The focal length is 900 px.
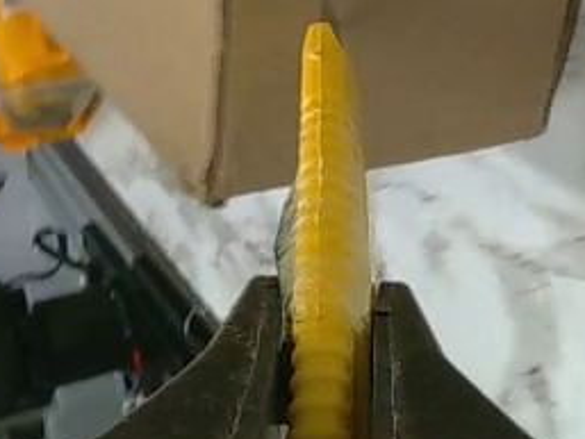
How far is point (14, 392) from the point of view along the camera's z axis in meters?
0.576

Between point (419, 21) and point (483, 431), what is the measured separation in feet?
0.465

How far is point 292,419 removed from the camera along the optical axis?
0.352ft

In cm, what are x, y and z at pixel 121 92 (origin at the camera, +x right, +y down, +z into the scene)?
(-4.6, -3.5, 24.6)

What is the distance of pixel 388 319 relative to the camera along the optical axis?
123mm

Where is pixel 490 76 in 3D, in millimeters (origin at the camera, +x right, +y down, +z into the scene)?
(52, -38, 229)

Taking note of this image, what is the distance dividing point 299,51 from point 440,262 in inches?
5.34

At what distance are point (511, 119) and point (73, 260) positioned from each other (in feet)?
1.681

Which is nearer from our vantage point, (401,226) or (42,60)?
(401,226)

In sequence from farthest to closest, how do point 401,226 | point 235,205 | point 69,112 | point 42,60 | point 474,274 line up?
1. point 69,112
2. point 42,60
3. point 235,205
4. point 401,226
5. point 474,274

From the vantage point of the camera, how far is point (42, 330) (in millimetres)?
601

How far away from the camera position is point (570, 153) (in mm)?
244

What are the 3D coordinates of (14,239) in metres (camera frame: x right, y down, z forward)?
(-0.271, 0.019, 0.908)

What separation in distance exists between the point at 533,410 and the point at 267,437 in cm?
20.5

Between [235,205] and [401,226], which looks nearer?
[401,226]

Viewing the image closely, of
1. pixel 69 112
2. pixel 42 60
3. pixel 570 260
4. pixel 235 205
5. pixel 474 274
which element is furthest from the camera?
pixel 69 112

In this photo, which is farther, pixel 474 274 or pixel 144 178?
pixel 144 178

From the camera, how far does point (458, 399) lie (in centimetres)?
9.4

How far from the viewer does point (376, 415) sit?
93 millimetres

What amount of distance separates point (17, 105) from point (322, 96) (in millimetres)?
487

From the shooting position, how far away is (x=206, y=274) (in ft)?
1.689

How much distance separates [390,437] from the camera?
0.085 m

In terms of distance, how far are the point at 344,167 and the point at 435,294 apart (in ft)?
0.600
